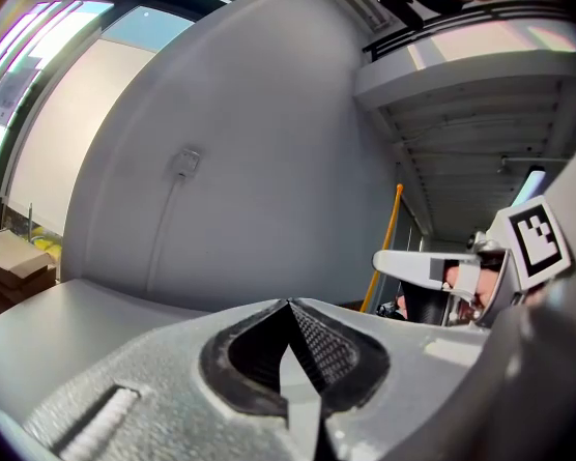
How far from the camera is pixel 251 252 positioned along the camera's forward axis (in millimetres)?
673

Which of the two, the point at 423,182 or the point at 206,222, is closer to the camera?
the point at 206,222

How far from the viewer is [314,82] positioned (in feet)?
2.558

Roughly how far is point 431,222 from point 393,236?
10.590 ft

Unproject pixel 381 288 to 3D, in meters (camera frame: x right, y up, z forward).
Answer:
(1.052, -0.661, 1.554)

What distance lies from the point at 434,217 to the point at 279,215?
4.547 m

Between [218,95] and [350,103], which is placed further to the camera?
[350,103]

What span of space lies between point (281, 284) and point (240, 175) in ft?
1.812

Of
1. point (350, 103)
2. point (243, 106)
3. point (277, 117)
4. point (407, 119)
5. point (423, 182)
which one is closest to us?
point (243, 106)

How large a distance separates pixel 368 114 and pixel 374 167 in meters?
0.523

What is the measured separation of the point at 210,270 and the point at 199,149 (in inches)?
18.79

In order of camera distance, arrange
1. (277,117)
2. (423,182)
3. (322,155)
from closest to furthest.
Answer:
(277,117), (322,155), (423,182)

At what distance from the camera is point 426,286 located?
3.96 inches

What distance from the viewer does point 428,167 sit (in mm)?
1769

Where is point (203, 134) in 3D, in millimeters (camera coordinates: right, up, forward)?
(-333, 377, 512)

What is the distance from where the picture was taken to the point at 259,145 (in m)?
0.648

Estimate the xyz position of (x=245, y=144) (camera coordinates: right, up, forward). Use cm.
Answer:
(-18.7, 37.1, 61.1)

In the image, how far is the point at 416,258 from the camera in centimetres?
11.0

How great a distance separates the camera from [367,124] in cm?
116.1

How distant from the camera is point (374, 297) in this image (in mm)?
1506

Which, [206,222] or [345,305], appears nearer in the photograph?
[206,222]

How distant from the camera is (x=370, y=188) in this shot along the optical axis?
1235 millimetres

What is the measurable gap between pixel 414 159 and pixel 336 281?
2145 millimetres
